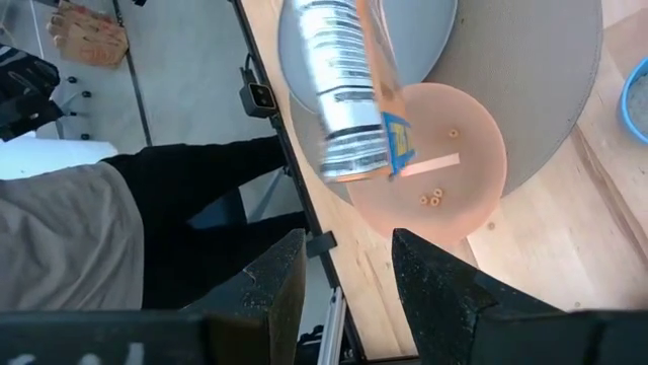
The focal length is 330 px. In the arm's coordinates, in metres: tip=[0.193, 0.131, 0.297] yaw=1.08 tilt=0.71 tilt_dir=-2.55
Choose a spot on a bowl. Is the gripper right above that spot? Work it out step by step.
Bowl: at (447, 172)
Spot straight below the gripper: (497, 193)
Gap right in the image ≈ -0.052 m
Gap up in the image ≈ 0.020 m
Image right, in the arm's axes = (cos(yaw), sin(yaw)) = (cos(1.08), sin(1.08)) = (0.471, 0.882)
Image up, in the arm's axes = (-sin(yaw), cos(yaw)) = (-0.882, 0.471)
Move = gap right * image right + gap up * image up = -0.052 * (0.471, 0.882) + 0.020 * (-0.882, 0.471) = (-0.042, -0.036) m
Goal = tip + move = (0.193, 0.131) + (-0.042, -0.036) = (0.151, 0.095) m
Distance to move = sqrt((-0.042)^2 + (-0.036)^2) = 0.055 m
Lined up (within 0.02 m)? 0.055 >= 0.02, so no
